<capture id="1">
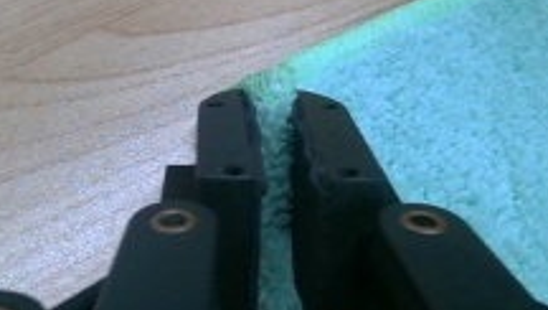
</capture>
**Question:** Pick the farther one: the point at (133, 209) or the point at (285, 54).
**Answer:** the point at (285, 54)

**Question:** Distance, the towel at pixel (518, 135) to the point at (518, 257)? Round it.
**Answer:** 3 cm

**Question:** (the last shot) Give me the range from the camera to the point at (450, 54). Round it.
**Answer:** 13 cm

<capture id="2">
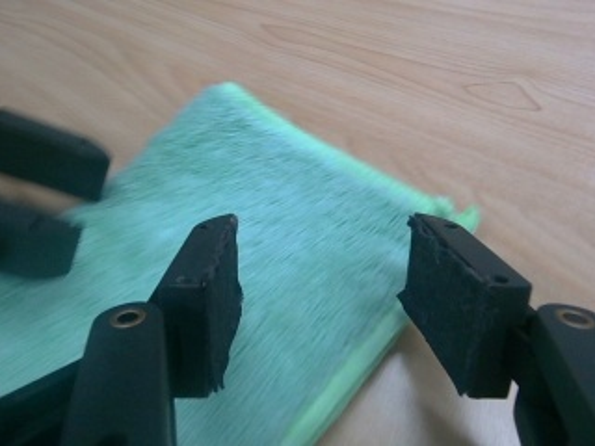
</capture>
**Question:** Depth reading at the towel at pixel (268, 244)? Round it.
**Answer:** 12 cm

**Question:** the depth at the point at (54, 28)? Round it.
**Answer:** 29 cm

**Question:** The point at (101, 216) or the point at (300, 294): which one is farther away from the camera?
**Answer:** the point at (101, 216)

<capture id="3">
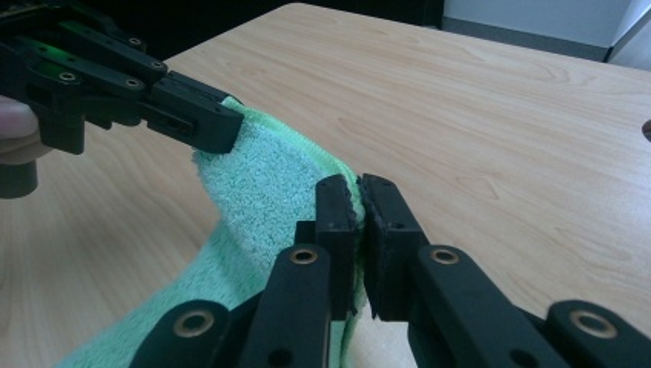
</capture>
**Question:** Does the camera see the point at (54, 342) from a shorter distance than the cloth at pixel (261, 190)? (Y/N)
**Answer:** N

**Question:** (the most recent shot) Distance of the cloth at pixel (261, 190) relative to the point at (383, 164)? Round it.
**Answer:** 16 cm

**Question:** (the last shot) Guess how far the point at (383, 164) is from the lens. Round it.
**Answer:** 27 cm

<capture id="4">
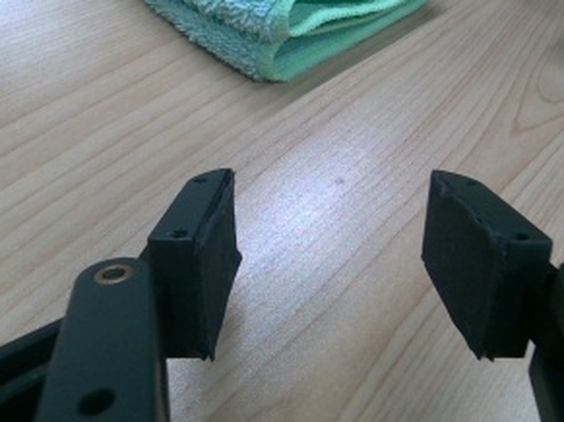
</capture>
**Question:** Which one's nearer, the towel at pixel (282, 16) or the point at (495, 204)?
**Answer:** the point at (495, 204)

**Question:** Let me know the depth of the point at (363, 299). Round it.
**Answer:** 13 cm

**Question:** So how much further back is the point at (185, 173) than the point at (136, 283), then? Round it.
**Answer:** 8 cm

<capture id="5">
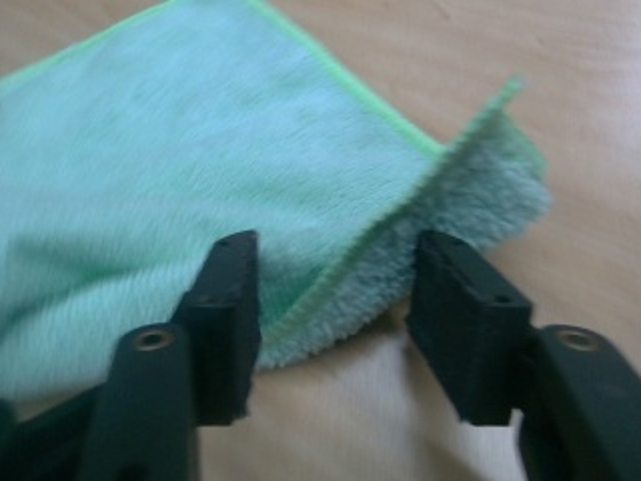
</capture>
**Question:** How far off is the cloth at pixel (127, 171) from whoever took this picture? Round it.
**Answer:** 16 cm

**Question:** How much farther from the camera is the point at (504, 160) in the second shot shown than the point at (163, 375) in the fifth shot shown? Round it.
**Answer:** 9 cm

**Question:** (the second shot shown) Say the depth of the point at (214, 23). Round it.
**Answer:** 25 cm

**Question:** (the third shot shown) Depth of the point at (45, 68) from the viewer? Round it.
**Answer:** 13 cm

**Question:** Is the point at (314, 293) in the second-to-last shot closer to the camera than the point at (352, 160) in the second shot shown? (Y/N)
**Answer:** Y

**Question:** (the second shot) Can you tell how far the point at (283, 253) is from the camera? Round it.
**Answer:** 12 cm

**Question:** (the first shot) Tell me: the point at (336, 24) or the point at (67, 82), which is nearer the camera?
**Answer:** the point at (67, 82)

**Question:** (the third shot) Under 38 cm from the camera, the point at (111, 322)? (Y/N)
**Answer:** Y

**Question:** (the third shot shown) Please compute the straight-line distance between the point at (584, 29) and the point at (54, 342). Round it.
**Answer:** 176 cm

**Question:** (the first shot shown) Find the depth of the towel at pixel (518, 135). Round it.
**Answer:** 12 cm

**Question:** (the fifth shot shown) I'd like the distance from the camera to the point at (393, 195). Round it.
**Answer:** 13 cm

